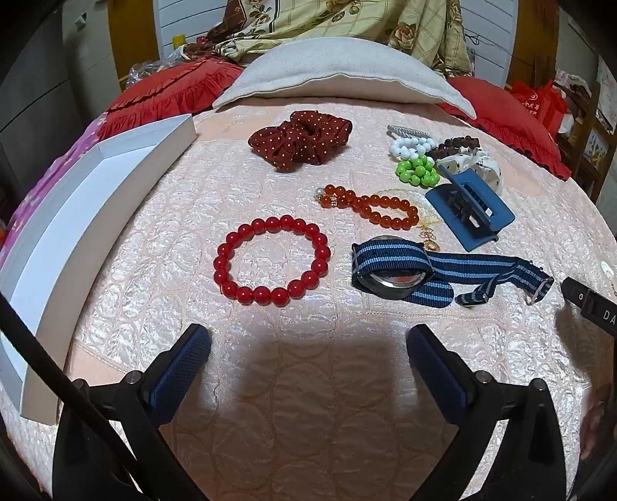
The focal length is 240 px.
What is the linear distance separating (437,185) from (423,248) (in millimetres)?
82

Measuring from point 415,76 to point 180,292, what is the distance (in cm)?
40.9

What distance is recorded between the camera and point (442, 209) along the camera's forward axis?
6.46 inches

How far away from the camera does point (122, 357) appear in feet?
0.312

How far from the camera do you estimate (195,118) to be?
296 mm

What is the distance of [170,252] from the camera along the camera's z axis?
5.50 inches

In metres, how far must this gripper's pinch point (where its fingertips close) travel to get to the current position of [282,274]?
0.029

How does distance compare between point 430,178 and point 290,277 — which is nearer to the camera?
point 290,277

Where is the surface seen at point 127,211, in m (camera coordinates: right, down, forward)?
(-0.150, -0.039, 0.151)

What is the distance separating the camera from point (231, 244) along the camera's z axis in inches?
5.49

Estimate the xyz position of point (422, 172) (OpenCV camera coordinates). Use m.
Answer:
(0.099, -0.076, 0.180)

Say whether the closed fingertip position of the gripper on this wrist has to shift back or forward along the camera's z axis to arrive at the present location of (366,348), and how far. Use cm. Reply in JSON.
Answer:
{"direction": "back", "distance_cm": 2.4}

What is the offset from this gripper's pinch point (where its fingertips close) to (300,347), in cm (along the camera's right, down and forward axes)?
(-0.3, 0.7, -2.3)

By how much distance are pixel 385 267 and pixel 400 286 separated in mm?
13

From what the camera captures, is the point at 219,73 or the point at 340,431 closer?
the point at 340,431

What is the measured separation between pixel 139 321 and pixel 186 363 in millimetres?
58

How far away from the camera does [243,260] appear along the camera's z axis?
0.449 ft

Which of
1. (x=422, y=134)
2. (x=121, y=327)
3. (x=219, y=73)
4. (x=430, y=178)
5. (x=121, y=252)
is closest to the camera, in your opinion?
(x=121, y=327)

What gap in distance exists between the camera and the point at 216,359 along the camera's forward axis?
4.00 inches

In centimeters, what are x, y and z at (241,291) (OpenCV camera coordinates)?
(-3.5, 1.7, 11.9)

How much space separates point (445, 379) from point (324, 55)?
412mm

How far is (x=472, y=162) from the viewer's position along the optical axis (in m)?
0.164

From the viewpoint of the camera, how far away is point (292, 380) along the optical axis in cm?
9.8

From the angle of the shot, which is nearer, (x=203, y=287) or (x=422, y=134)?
(x=203, y=287)

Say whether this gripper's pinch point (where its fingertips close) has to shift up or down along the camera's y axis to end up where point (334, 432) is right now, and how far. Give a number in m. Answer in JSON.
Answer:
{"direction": "down", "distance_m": 0.041}

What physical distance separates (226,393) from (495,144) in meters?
0.493

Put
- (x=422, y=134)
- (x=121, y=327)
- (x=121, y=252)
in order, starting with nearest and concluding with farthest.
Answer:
(x=121, y=327), (x=121, y=252), (x=422, y=134)
